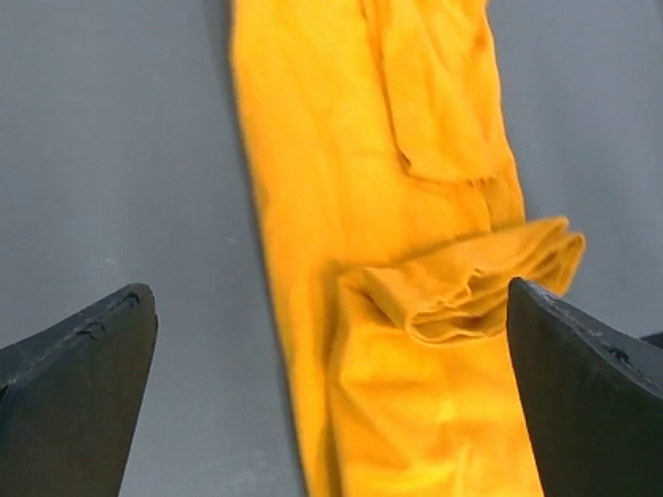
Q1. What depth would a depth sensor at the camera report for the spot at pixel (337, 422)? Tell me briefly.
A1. Close to 29 cm.

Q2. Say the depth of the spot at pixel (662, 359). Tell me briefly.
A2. 10 cm, roughly.

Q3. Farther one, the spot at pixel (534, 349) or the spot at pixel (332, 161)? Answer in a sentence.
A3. The more distant is the spot at pixel (332, 161).

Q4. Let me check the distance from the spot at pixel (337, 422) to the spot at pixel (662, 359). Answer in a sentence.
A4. They're about 21 cm apart.

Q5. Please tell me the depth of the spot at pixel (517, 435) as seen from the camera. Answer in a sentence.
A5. The camera is 33 cm from the spot at pixel (517, 435).

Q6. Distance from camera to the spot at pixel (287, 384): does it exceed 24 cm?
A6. yes

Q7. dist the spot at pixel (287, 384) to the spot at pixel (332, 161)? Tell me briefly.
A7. Straight line: 12 cm.

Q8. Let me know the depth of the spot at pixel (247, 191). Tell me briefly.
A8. 32 cm or so.

